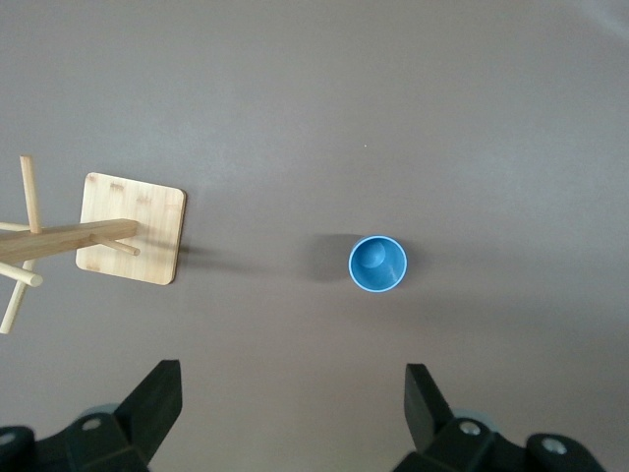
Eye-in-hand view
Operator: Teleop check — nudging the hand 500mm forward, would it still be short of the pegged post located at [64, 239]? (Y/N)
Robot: N
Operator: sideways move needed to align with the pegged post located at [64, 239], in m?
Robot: 0.279 left
